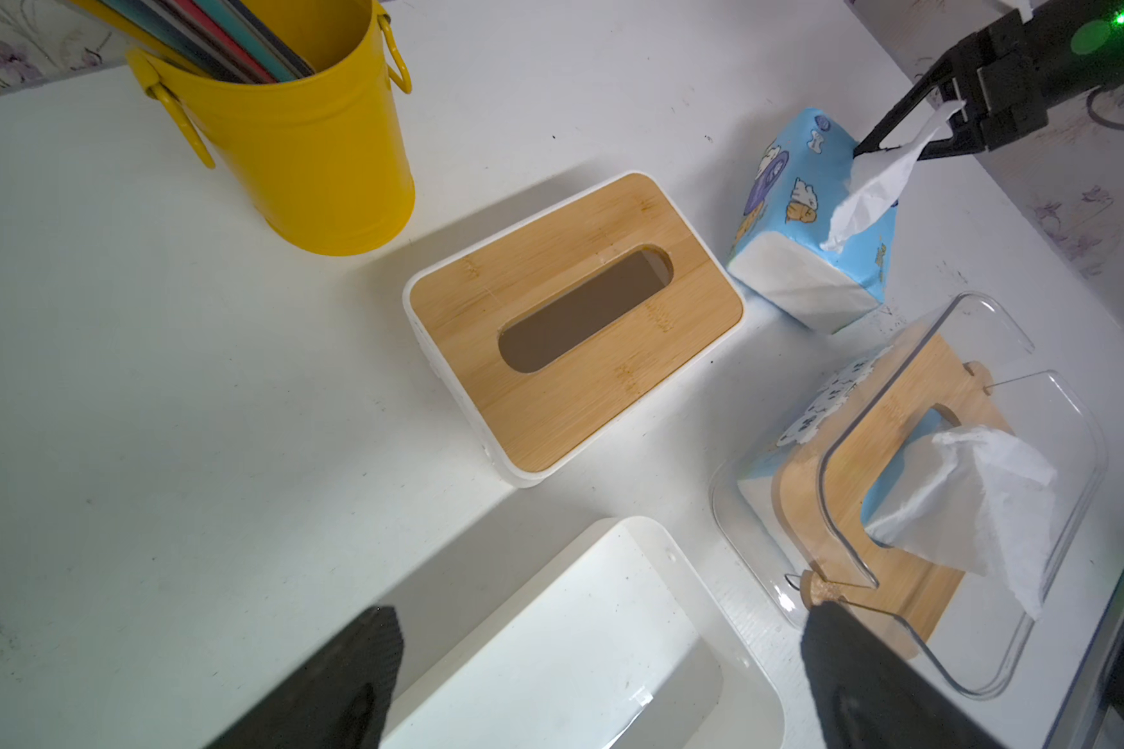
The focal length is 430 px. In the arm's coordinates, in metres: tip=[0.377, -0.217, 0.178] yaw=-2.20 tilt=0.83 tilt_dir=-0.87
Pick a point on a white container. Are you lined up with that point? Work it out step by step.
White container: pixel (606, 671)
Spot straight below the gripper: (534, 572)
Gap right in the image: about 0.043 m
Gap up in the image: about -0.050 m
Image right, in the arm's axes = (cos(yaw), sin(yaw)) = (cos(-2.20), sin(-2.20)) = (-0.589, -0.808)
Image up, in the arm's axes = (-sin(yaw), cos(yaw)) = (0.808, -0.589)
Move = gap right * image right + gap up * image up = 0.043 * (-0.589, -0.808) + (-0.050) * (0.808, -0.589) = (-0.066, -0.005) m
New position = tip + move = (0.377, -0.217) + (-0.066, -0.005) = (0.311, -0.222) m
Length of the move = sqrt((-0.066)^2 + (-0.005)^2) = 0.066 m
Lined up (within 0.02 m)? 0.066 >= 0.02, so no
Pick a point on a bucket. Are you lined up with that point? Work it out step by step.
Bucket: pixel (306, 140)
Spot straight below the gripper: (534, 572)
Gap right in the image: about -0.119 m
Gap up in the image: about 0.179 m
Image right, in the arm's axes = (cos(yaw), sin(yaw)) = (cos(-2.20), sin(-2.20)) = (-0.589, -0.808)
Image up, in the arm's axes = (-sin(yaw), cos(yaw)) = (0.808, -0.589)
Move = gap right * image right + gap up * image up = -0.119 * (-0.589, -0.808) + 0.179 * (0.808, -0.589) = (0.215, -0.009) m
New position = tip + move = (0.377, -0.217) + (0.215, -0.009) = (0.592, -0.226) m
Length of the move = sqrt(0.215^2 + (-0.009)^2) = 0.215 m
Lined up (within 0.02 m)? 0.215 >= 0.02, so no
